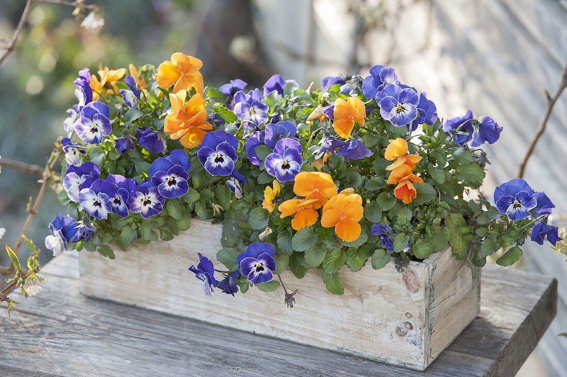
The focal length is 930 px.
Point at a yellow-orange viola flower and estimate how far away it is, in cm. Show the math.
Location: (187, 119)
Edges: (183, 90), (191, 147)
Apparent span = sqrt((191 - 183)^2 + (147 - 90)^2) = 58 px
True span ≈ 5.7 cm
Depth = focal length * true span / apparent span = 930 * 5.7 / 58 = 91.4 cm
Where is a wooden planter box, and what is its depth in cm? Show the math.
Location: (317, 311)
Edges: (82, 272), (473, 317)
Apparent span = sqrt((473 - 82)^2 + (317 - 272)^2) = 394 px
True span ≈ 40.2 cm
Depth = focal length * true span / apparent span = 930 * 40.2 / 394 = 94.9 cm
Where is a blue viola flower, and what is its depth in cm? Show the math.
Location: (218, 152)
Edges: (217, 175), (219, 130)
Apparent span = sqrt((219 - 217)^2 + (175 - 130)^2) = 45 px
True span ≈ 4.4 cm
Depth = focal length * true span / apparent span = 930 * 4.4 / 45 = 90.9 cm
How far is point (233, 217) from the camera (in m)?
0.941
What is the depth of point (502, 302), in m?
1.057
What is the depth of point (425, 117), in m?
0.907
